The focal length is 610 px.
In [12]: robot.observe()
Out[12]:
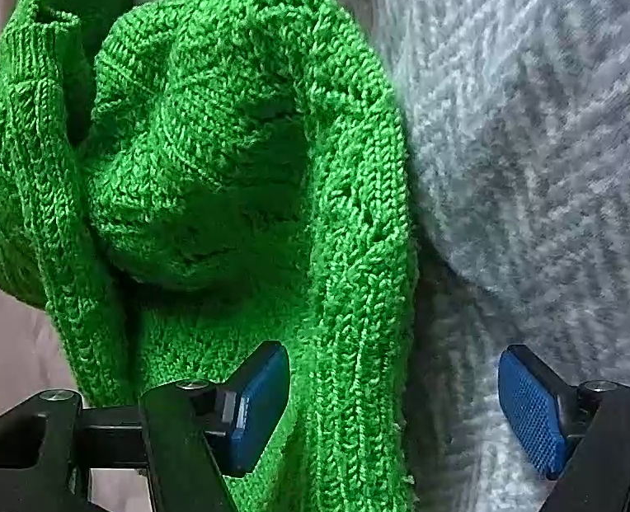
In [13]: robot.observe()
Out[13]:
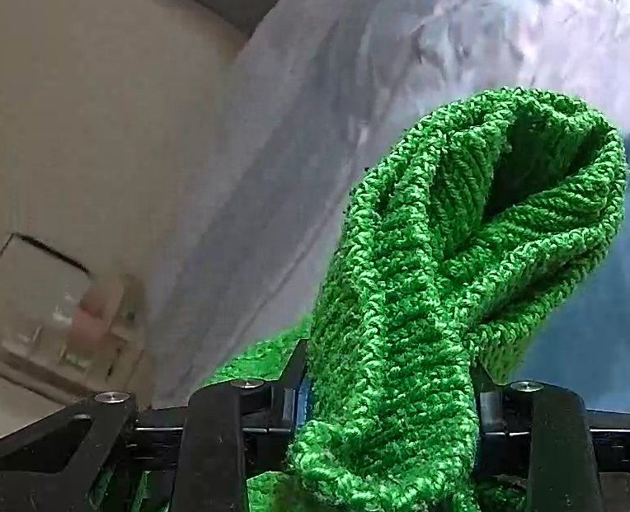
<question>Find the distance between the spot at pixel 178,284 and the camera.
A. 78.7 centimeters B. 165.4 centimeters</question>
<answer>B</answer>
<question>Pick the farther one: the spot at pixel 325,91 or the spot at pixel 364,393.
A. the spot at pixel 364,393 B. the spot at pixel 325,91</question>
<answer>B</answer>
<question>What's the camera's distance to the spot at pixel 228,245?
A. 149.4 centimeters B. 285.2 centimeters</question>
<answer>A</answer>
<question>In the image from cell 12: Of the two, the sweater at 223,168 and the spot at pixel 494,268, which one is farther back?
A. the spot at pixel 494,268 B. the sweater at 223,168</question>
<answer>B</answer>
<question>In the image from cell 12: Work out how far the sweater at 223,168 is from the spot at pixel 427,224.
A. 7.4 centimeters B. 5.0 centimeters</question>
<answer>A</answer>
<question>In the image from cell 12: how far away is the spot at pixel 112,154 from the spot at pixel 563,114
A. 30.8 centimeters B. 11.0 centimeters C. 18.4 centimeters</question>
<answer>C</answer>
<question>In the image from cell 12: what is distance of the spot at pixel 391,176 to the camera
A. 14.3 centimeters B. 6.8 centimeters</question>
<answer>A</answer>
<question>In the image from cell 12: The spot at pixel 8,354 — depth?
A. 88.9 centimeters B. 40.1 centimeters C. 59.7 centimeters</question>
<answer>A</answer>
